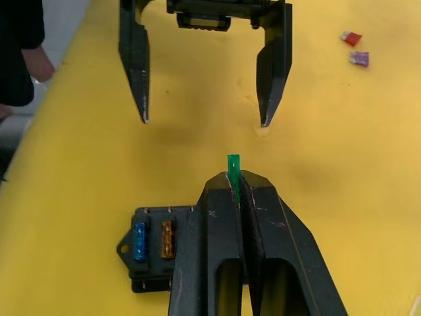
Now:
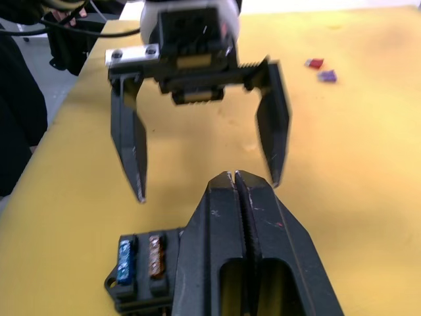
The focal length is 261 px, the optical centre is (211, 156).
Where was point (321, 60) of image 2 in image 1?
[359, 37]
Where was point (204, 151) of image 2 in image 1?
[220, 126]
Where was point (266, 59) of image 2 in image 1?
moved
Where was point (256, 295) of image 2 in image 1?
on the gripper
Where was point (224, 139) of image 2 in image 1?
[242, 117]
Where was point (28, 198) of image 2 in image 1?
[42, 147]
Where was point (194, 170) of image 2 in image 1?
[208, 146]
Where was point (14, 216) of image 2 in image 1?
[29, 165]
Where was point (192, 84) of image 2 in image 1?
moved
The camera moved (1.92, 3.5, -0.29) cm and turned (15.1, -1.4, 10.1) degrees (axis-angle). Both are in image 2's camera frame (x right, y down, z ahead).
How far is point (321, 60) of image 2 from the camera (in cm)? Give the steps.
Match in image 1: (359, 37)
Lens distortion: small
Without the rotation = (359, 37) rotated by (-15.1, 1.4, -10.1) degrees = (338, 89)
Shift in y = 89 - 60 = 29 px
Pixels from centre = 89 - 156 = -67 px
Depth = (focal length * move down - pixels from centre * move ahead) / shift = (261 * 3.5 - (-67) * (-0.29)) / 29 = (913.5 - 19.43) / 29 = 894.07 / 29 = 30.8 cm
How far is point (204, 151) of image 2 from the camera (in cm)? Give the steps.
Match in image 1: (220, 126)
Lens distortion: small
Without the rotation = (220, 126) rotated by (-15.1, 1.4, -10.1) degrees = (227, 193)
Shift in y = 193 - 151 = 42 px
Pixels from centre = 193 - 156 = 37 px
Depth = (focal length * move down - pixels from centre * move ahead) / shift = (261 * 3.5 - 37 * (-0.29)) / 42 = (913.5 - (-10.73)) / 42 = 924.23 / 42 = 22.0 cm
